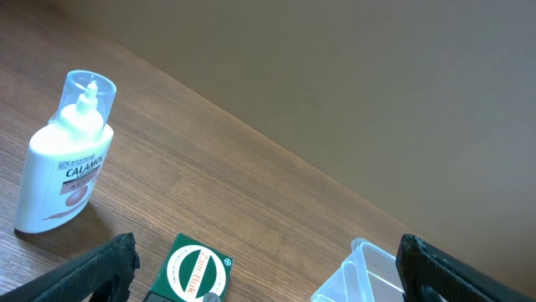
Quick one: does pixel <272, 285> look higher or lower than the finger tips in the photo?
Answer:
Lower
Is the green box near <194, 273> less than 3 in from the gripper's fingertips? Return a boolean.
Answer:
False
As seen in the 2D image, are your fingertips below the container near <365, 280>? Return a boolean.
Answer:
False
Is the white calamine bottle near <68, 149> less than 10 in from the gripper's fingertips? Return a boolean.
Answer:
True
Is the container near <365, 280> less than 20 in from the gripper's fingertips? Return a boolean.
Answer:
True
